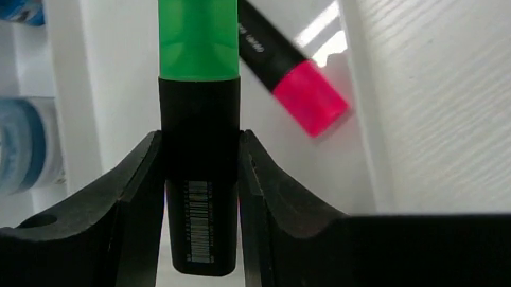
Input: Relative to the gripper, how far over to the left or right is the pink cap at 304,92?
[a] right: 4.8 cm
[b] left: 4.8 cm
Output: a
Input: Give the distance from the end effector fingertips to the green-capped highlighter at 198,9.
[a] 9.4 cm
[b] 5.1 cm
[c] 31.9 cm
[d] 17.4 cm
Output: b
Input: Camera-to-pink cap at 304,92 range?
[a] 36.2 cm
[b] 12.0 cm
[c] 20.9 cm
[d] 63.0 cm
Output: c
